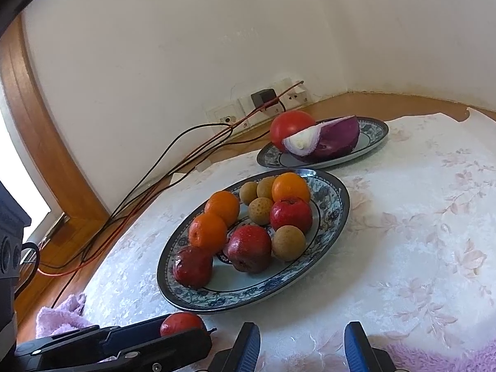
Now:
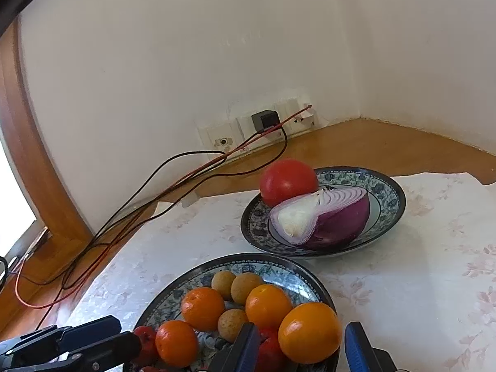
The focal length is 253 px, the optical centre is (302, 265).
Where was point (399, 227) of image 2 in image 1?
[385, 148]
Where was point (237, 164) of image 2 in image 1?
[241, 138]
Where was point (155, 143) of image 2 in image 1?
[165, 125]
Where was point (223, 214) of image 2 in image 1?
[238, 167]
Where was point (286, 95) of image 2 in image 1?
[281, 76]
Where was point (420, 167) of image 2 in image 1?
[400, 114]
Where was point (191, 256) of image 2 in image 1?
hidden
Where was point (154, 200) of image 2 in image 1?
[166, 175]
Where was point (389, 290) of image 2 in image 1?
[383, 179]
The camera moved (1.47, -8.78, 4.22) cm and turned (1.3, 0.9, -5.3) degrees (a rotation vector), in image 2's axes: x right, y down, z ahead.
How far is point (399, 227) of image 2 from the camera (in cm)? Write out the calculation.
In image 1: (385, 148)
Lens distortion: too large to triangulate
Depth by eye ≈ 22.8 cm
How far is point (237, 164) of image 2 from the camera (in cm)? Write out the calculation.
In image 1: (241, 138)
Lens distortion: too large to triangulate
Depth by eye ≈ 49.5 cm
